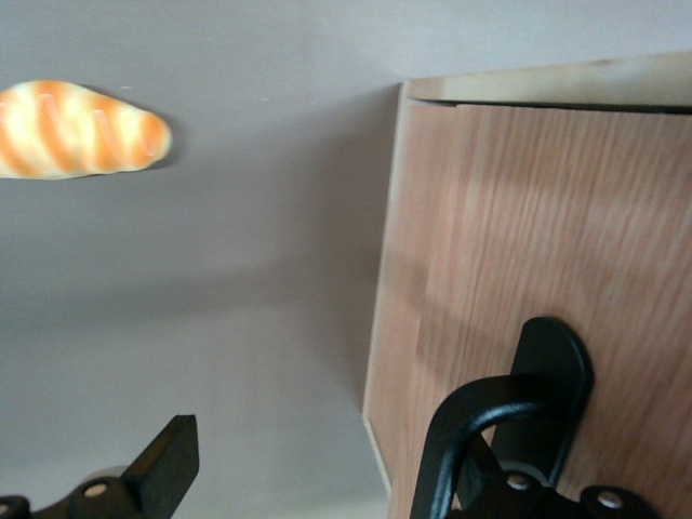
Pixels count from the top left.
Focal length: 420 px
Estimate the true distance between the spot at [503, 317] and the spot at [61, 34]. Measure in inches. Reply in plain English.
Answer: Straight-line distance, the spot at [503, 317] to the spot at [61, 34]: 13.0 inches.
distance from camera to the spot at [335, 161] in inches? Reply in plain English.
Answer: The distance between the lens and the spot at [335, 161] is 13.7 inches.
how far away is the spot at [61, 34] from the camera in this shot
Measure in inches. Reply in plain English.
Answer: The distance from the camera to the spot at [61, 34] comes out to 11.0 inches.
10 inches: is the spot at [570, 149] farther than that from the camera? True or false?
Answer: False.
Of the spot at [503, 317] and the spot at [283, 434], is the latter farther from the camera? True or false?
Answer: True.
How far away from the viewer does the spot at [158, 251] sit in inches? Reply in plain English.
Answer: As far as I can tell, the spot at [158, 251] is 13.6 inches from the camera.
